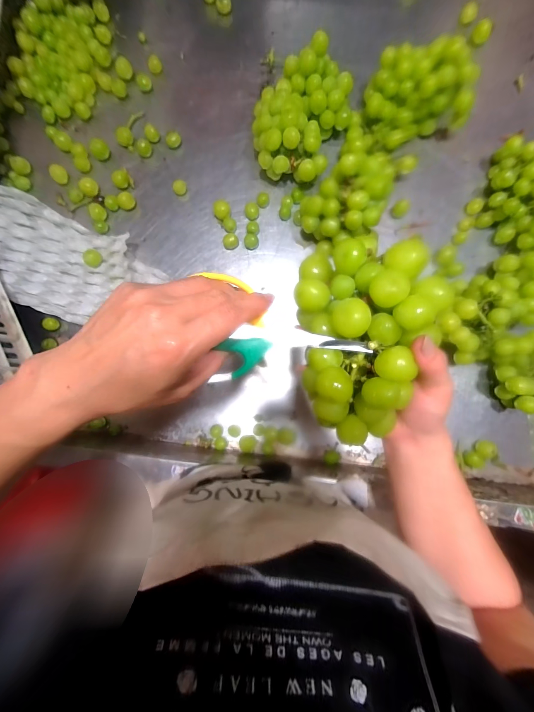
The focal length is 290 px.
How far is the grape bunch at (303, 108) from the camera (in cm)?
46.8
